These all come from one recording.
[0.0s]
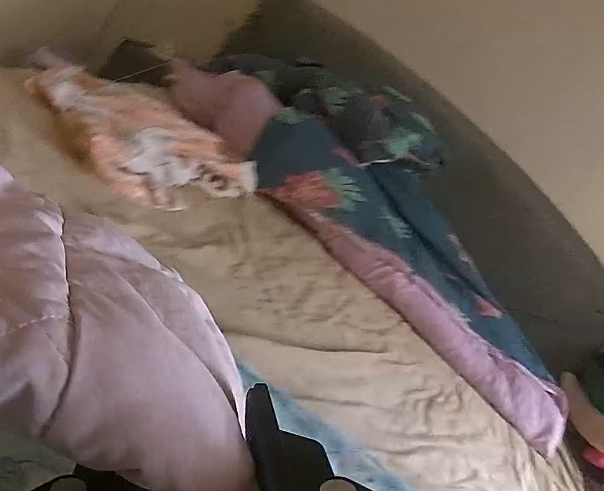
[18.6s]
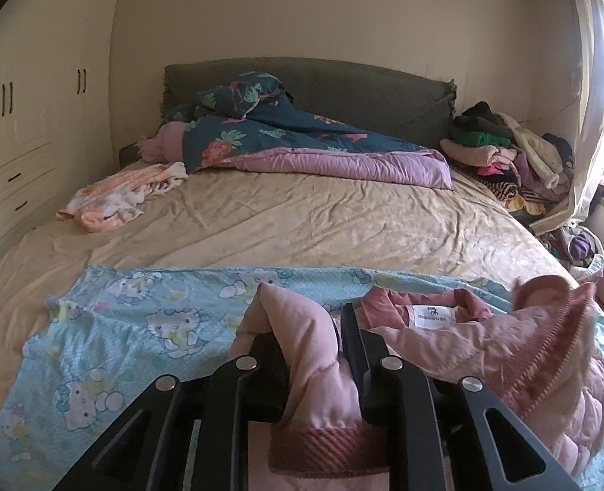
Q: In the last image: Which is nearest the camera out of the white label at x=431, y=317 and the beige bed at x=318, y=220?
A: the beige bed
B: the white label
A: B
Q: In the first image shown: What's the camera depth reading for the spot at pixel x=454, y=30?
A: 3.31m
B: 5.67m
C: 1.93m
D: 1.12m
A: C
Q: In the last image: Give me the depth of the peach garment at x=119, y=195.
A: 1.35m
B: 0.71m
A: B
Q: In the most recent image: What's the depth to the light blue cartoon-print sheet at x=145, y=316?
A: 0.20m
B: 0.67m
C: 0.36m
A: C
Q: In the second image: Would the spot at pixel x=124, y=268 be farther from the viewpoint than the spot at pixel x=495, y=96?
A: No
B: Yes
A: A
